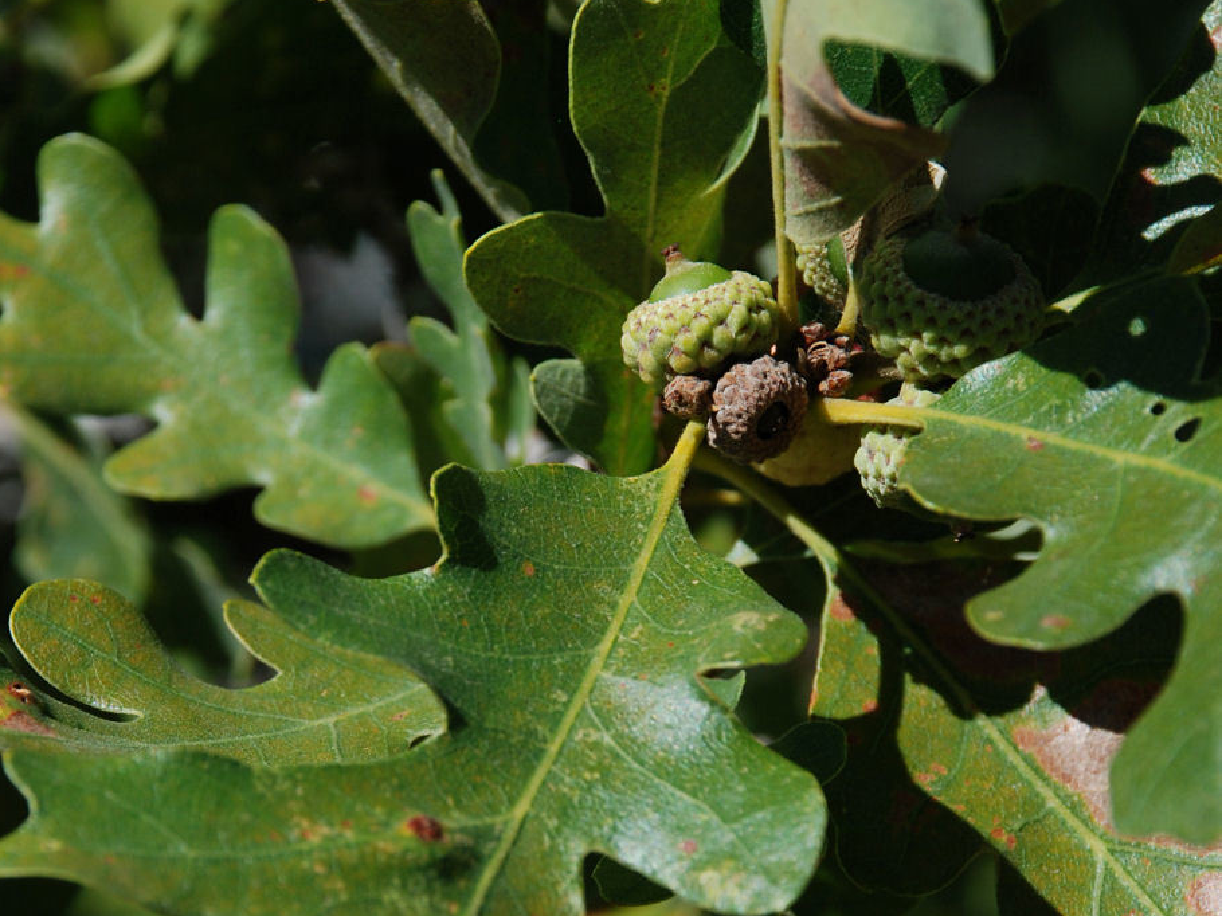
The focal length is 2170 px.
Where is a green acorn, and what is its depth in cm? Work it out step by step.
Pixel: (947, 301)
Edge pixels: (860, 300), (1042, 304)
Size in pixels = sqrt((1042 - 860)^2 + (304 - 300)^2) = 182 px
Real size ≈ 1.5 cm
Depth = focal length * real size / size in pixels = 2170 * 1.5 / 182 = 17.9 cm
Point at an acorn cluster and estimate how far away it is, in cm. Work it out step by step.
Pixel: (717, 357)
Edge pixels: (666, 251), (783, 449)
Size in pixels = sqrt((783 - 666)^2 + (449 - 251)^2) = 230 px
Real size ≈ 1.9 cm
Depth = focal length * real size / size in pixels = 2170 * 1.9 / 230 = 17.9 cm
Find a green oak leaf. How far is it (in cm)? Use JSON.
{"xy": [429, 818], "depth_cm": 15.8}
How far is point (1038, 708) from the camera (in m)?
0.188
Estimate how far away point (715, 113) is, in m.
0.189
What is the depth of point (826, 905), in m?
0.211
